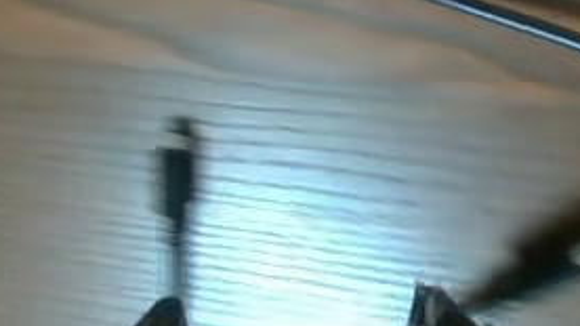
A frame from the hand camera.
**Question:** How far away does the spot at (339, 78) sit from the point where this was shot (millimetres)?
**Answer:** ~185 millimetres

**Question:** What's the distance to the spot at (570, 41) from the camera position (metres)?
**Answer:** ~0.170 metres

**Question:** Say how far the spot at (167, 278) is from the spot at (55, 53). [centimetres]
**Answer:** ~7.7 centimetres

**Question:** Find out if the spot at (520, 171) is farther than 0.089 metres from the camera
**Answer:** Yes

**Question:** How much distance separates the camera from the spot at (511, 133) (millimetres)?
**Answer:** ~181 millimetres

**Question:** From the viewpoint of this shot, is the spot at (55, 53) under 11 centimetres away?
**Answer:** No

